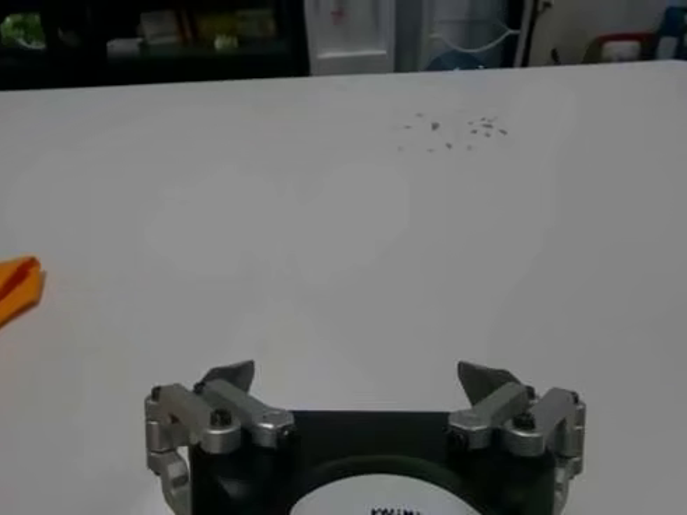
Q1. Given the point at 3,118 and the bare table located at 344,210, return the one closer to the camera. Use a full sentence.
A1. Looking at the point at 3,118 and the bare table located at 344,210, what sits nearer the lens is the bare table located at 344,210.

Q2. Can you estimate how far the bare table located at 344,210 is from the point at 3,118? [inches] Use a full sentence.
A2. A string stretched from the point at 3,118 to the bare table located at 344,210 would measure 19.4 inches.

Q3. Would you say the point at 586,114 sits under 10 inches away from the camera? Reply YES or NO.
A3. NO

